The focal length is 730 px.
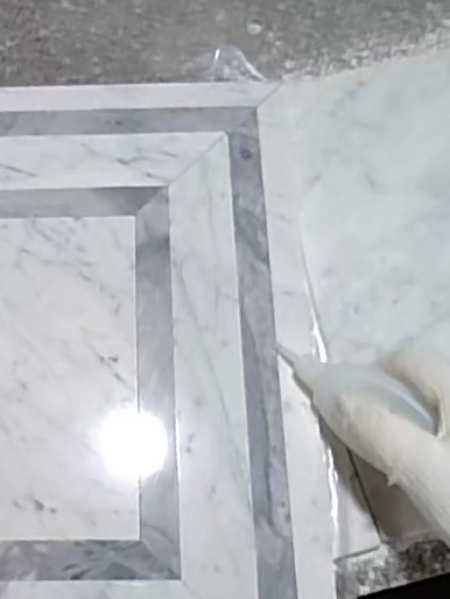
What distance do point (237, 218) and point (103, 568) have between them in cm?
22.5

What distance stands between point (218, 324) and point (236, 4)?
27.3 cm

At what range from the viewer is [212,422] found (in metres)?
0.409

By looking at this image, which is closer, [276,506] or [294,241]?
[276,506]

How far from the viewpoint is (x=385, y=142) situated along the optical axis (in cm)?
51.3

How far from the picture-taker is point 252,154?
48.7 centimetres

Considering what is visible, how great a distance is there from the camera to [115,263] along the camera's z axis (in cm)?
44.3

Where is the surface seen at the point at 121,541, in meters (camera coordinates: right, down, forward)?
(-0.055, 0.129, 0.377)

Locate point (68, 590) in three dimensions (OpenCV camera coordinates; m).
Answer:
(-0.082, 0.153, 0.364)

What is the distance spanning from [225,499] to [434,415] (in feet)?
0.378

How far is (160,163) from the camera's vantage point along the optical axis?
1.563 feet

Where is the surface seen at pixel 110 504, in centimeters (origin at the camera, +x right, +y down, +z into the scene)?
(-6.2, 11.1, 38.3)

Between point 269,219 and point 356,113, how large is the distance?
0.359 feet

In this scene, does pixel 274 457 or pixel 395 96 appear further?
pixel 395 96

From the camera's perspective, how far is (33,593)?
362mm

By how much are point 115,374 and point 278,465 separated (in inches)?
4.10

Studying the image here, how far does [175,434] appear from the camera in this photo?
0.404 meters

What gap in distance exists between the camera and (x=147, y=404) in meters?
0.409

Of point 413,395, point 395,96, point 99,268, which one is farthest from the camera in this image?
point 395,96

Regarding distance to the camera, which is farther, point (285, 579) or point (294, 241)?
point (294, 241)

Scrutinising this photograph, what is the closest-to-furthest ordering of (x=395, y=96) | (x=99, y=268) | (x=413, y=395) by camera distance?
(x=413, y=395)
(x=99, y=268)
(x=395, y=96)

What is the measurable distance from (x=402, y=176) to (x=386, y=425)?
20.3cm

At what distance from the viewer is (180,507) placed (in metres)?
0.388
